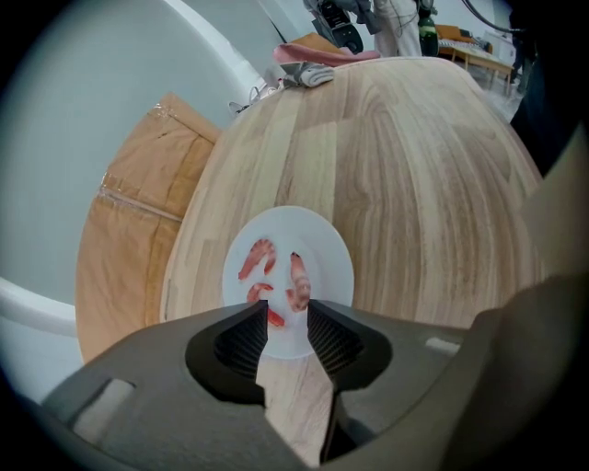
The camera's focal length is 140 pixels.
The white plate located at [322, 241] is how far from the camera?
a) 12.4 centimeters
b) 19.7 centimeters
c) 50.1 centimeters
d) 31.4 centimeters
a
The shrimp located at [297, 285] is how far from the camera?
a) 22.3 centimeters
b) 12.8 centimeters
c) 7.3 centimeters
b
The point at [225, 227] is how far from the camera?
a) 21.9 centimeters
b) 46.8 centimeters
a
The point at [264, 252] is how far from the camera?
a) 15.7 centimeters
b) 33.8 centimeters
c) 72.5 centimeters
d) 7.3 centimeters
a
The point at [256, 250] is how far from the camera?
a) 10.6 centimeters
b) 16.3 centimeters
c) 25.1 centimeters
b
